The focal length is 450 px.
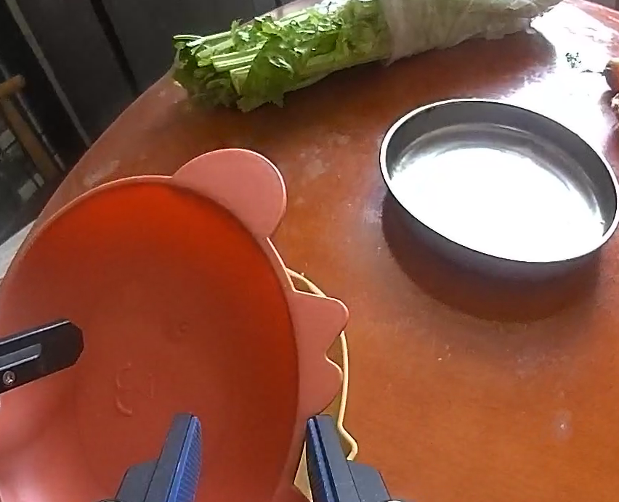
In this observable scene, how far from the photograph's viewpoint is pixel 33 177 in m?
1.39

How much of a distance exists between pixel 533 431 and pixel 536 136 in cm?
18.9

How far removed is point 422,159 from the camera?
266 mm

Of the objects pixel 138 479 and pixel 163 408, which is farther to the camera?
pixel 163 408

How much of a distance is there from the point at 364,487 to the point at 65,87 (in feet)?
5.41

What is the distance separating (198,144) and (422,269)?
7.33 inches

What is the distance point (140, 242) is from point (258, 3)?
0.80 m

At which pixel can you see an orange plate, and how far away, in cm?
(150, 352), 15.9 cm

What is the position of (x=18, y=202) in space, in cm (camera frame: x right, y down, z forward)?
(-93.1, -18.9, 123.2)

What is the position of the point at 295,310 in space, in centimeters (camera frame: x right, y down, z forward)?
(-0.4, 1.7, 13.1)

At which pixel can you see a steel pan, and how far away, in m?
(498, 192), 0.243 m

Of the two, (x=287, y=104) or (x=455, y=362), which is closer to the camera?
(x=455, y=362)

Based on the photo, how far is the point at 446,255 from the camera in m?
0.21

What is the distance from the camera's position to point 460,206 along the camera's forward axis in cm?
23.9

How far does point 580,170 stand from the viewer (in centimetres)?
23.8

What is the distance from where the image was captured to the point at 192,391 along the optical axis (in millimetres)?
149

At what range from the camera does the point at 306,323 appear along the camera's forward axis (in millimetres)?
129

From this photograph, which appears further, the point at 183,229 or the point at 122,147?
the point at 122,147

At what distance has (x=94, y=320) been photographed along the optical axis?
0.17 metres
